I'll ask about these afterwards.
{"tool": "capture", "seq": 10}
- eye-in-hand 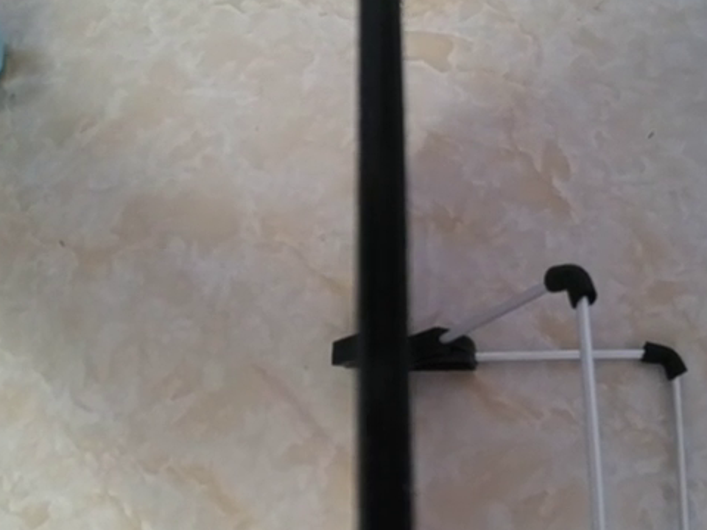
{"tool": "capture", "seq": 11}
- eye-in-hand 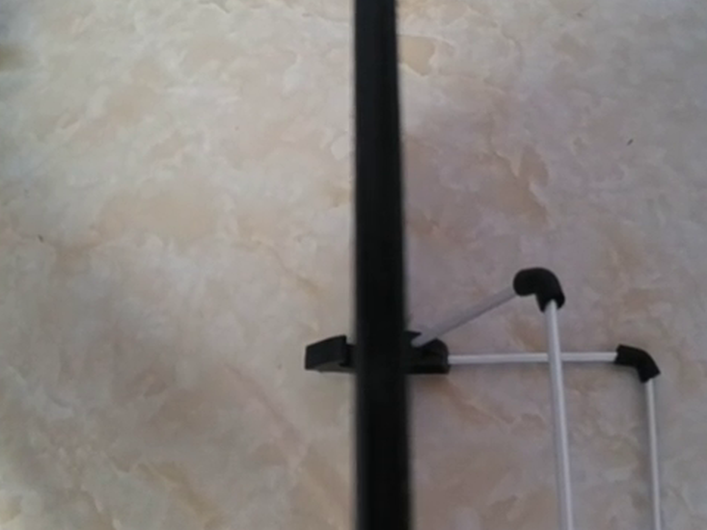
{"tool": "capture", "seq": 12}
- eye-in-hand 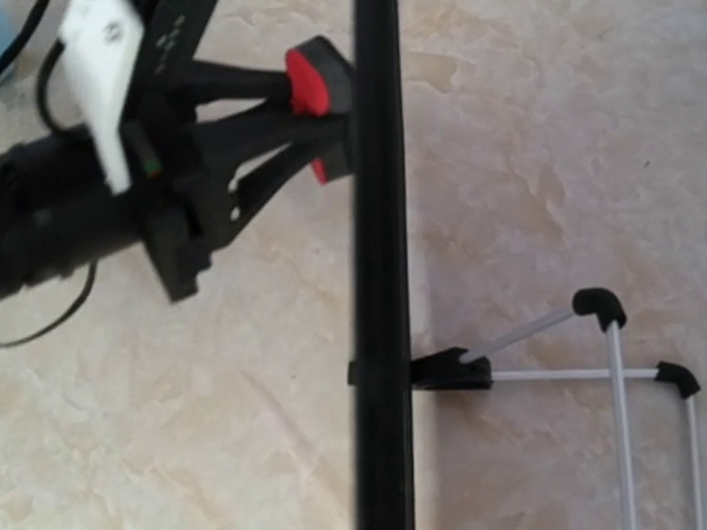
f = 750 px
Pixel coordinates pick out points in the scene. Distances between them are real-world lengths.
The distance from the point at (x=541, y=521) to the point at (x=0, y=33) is 49.5 centimeters.
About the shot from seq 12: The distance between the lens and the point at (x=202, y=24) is 24.7 centimeters.
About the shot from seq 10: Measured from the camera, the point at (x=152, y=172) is 47.3 centimeters away.
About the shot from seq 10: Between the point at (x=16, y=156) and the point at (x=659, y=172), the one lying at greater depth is the point at (x=16, y=156).
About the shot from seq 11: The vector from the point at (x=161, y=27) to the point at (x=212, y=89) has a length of 7.5 centimeters.
